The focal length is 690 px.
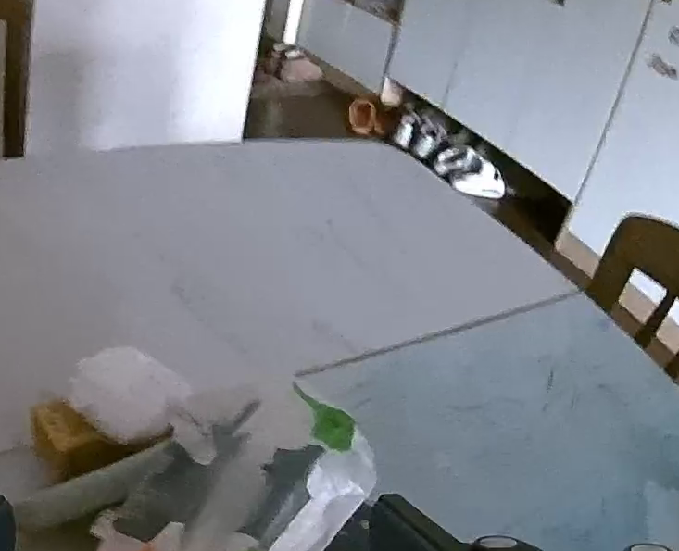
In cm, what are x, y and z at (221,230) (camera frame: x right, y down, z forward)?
(-8.8, -3.5, 52.0)

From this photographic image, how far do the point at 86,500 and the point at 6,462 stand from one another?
0.070m

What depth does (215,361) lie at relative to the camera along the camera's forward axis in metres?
0.405

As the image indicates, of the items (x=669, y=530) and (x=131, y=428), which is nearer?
(x=131, y=428)

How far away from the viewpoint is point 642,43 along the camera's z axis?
6.182ft

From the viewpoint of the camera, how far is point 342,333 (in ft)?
1.499

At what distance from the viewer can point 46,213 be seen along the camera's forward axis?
0.480 meters

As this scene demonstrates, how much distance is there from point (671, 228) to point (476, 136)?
1.938 m

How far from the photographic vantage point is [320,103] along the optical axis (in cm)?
288.1

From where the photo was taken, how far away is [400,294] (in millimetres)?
513

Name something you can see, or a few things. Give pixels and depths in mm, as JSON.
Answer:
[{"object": "yellow block", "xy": [67, 436], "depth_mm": 293}, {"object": "white table", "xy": [201, 242], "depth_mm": 501}]

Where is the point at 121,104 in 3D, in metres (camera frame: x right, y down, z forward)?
(-0.415, -0.344, 1.290)

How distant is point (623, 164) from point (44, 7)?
1.693 meters

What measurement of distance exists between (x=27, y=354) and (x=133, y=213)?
0.172 meters

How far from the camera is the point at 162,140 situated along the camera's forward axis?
4.590 ft

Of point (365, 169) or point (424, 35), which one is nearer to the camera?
point (365, 169)

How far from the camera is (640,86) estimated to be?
6.303ft
